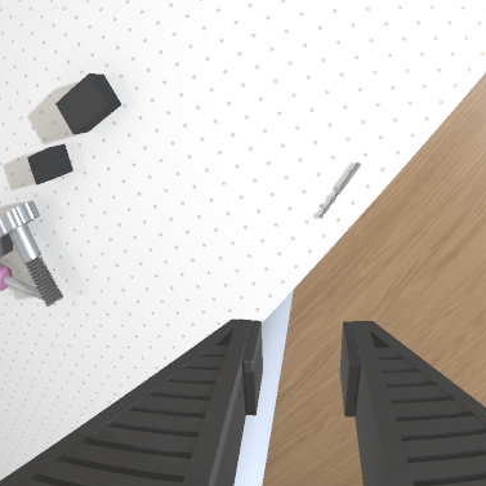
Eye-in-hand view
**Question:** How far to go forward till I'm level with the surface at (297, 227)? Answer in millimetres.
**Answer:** 222

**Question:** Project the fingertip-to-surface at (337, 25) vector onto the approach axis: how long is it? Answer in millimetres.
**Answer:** 218

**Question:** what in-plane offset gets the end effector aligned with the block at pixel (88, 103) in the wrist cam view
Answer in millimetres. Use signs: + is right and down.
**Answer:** -161, -69

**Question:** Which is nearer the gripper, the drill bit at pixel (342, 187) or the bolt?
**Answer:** drill bit

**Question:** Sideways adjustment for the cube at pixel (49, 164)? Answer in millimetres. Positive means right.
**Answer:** -202

